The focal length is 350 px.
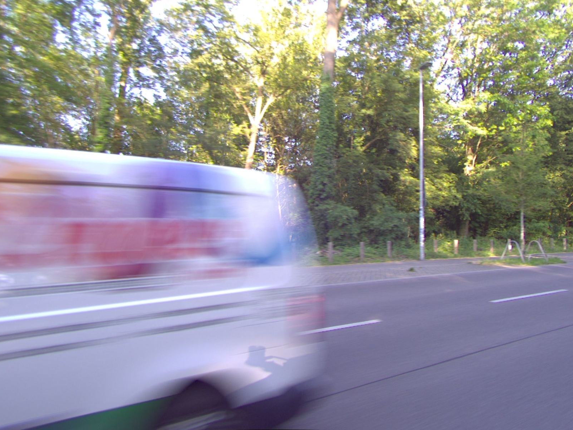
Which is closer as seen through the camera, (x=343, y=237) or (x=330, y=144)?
(x=343, y=237)

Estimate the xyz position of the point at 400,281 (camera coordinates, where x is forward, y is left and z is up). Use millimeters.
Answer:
(2544, -819, -460)

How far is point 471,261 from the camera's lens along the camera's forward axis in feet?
50.1

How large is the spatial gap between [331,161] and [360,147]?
29.4 ft

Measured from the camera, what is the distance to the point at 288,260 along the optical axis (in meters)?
2.11

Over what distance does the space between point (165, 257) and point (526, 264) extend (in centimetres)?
1583

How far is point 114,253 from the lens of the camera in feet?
5.37

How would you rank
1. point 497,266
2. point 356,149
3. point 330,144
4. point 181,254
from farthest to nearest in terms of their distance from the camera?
point 356,149
point 330,144
point 497,266
point 181,254

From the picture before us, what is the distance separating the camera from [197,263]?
1.83 metres

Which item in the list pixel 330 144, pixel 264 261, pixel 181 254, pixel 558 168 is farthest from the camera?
pixel 558 168

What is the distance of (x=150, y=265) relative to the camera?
169cm

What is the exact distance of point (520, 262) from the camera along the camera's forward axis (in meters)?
14.3

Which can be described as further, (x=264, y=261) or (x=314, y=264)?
(x=314, y=264)

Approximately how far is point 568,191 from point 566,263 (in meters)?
20.0

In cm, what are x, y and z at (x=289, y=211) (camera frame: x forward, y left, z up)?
(222, -2, 2)

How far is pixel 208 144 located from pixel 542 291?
12079mm

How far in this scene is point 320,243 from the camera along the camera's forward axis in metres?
2.27

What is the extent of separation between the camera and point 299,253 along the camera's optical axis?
2191 mm

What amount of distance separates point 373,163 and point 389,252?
79.0 ft

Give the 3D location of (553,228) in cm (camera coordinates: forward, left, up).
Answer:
(2842, -2118, -100)

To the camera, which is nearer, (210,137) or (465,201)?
(210,137)

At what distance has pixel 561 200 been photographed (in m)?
27.9

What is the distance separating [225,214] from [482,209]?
30291mm
